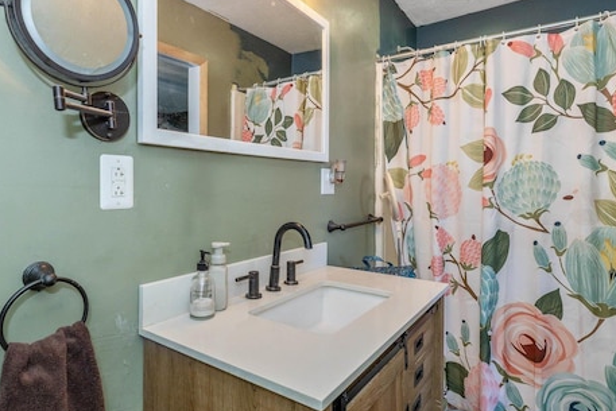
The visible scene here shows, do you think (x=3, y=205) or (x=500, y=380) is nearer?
(x=3, y=205)

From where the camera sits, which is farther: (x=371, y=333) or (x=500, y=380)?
(x=500, y=380)

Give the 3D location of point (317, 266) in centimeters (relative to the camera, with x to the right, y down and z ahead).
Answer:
(3, 25, 155)

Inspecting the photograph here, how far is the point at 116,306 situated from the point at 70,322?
0.10 meters

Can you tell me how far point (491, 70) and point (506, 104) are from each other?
0.17 m

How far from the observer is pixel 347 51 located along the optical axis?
172 cm

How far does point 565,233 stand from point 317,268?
107cm

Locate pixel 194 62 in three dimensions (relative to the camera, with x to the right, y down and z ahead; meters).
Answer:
(-0.33, -0.41, 0.98)

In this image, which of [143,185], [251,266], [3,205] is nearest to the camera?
[3,205]

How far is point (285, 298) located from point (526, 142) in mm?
1315

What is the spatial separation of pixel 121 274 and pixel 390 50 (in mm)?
1971

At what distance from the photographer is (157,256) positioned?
909 mm

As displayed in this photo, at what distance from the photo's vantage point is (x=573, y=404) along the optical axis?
1.73m

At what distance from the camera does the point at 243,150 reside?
3.68 ft

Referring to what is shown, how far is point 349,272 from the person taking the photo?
1522 millimetres

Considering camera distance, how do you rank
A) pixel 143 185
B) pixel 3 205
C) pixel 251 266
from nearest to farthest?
pixel 3 205 < pixel 143 185 < pixel 251 266

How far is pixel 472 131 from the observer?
5.94ft

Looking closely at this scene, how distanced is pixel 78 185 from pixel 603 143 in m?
1.91

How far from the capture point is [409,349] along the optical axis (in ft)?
3.52

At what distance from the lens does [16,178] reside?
0.64m

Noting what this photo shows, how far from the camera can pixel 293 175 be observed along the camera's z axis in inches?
54.9

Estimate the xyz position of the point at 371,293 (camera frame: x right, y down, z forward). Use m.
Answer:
(0.21, 0.29, 1.28)

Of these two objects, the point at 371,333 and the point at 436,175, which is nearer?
the point at 371,333
